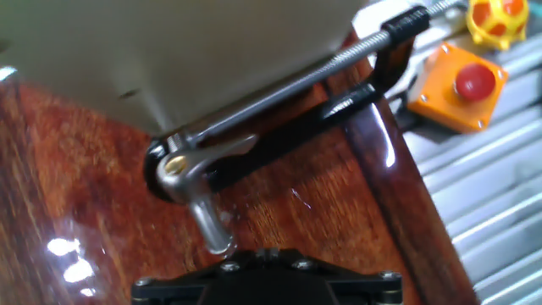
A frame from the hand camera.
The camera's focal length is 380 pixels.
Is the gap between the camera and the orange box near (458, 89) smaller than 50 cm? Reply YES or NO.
YES
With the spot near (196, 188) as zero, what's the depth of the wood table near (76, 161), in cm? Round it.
17
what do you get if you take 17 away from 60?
60 minus 17 is 43.
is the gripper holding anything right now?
no, nothing that i can see
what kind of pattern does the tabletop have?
reddish-brown wood grain
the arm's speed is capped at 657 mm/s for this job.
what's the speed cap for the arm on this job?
657 mm/s
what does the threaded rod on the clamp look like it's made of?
it looks like it's made of shiny metal.
